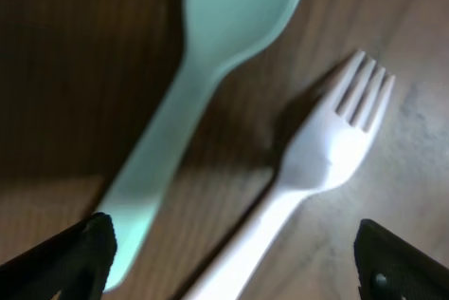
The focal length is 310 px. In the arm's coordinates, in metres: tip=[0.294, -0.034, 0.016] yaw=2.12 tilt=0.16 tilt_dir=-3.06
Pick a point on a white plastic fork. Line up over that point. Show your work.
White plastic fork: at (330, 145)
Where the gripper would land: (225, 194)
Gap right in the picture: about 0.039 m
Gap up in the picture: about 0.022 m
Picture right, in the arm's axes = (cos(yaw), sin(yaw)) = (cos(2.12), sin(2.12)) = (-0.522, 0.853)
Picture up, in the arm's axes = (-sin(yaw), cos(yaw)) = (-0.853, -0.522)
Move = gap right * picture right + gap up * picture up = 0.039 * (-0.522, 0.853) + 0.022 * (-0.853, -0.522) = (-0.039, 0.022) m
Goal = tip + move = (0.294, -0.034) + (-0.039, 0.022) = (0.255, -0.012) m
Length of the move = sqrt((-0.039)^2 + 0.022^2) = 0.045 m
Lined up before the move (within 0.02 m)? 0.045 >= 0.02, so no
